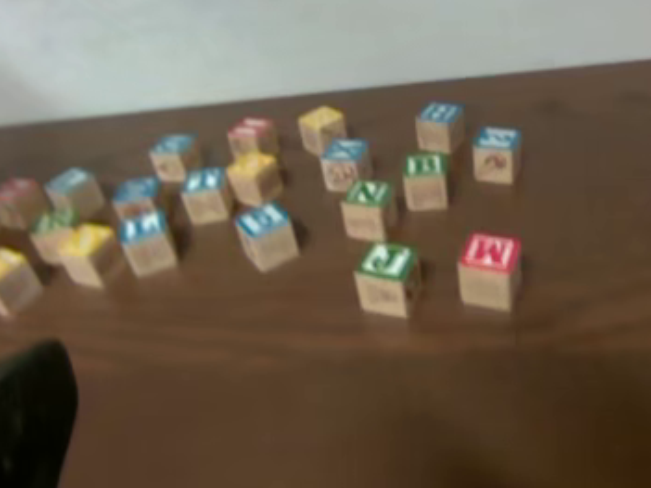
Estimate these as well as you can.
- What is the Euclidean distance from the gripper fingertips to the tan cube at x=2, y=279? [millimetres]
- My estimate: 393 millimetres.
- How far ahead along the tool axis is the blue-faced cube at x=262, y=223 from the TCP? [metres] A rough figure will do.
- 0.28 metres in the pointing direction.
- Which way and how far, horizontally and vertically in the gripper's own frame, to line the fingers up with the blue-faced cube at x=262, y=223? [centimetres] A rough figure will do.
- Move 7 centimetres left and 13 centimetres down.
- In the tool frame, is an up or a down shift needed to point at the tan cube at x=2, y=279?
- It's down in the gripper's frame.
